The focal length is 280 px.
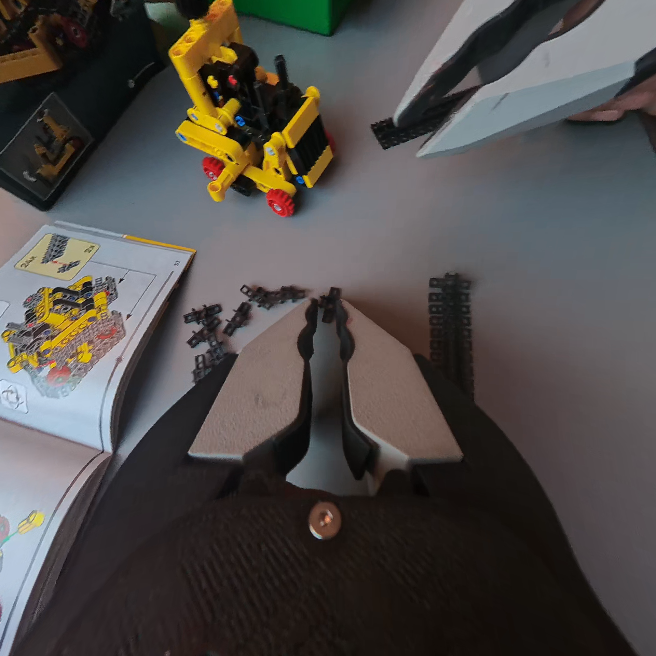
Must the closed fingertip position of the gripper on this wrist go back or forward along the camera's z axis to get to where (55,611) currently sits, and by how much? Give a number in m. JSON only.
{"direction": "back", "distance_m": 0.110}

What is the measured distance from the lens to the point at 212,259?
0.167 meters

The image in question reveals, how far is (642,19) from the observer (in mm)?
81

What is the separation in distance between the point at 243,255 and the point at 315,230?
4.6 cm

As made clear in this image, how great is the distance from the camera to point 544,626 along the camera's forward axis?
0.039 meters

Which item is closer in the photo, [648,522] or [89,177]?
[648,522]

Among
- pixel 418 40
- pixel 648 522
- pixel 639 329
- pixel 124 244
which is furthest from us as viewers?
pixel 418 40

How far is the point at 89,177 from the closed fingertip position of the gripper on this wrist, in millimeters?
187

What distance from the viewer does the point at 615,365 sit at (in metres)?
0.139

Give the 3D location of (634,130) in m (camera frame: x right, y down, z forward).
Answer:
(0.190, -0.122, 0.171)

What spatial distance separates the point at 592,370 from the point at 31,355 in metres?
0.285

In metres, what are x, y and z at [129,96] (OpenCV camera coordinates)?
(-0.142, -0.166, 0.197)

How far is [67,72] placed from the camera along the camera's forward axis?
15.9cm

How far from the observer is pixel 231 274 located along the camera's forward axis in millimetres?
164

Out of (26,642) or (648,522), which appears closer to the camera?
(26,642)

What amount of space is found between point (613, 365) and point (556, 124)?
6.02 inches

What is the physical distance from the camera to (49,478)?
0.130m

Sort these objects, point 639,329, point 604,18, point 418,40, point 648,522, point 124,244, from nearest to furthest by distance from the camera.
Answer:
point 604,18
point 648,522
point 639,329
point 124,244
point 418,40

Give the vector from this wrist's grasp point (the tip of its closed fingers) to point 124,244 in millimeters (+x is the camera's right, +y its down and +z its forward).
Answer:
(-125, -37, 18)

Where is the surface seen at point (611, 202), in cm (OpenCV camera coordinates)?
(16.5, -7.3, 16.0)

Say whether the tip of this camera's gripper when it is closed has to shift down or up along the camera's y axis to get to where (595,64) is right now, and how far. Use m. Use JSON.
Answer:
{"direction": "up", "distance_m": 0.067}

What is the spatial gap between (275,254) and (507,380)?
0.145 metres

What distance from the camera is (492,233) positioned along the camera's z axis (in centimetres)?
16.0

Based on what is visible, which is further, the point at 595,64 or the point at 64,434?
the point at 64,434

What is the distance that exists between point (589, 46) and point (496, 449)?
0.412ft

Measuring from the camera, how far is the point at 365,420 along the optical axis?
0.238 ft

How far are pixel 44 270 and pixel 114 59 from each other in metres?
0.143
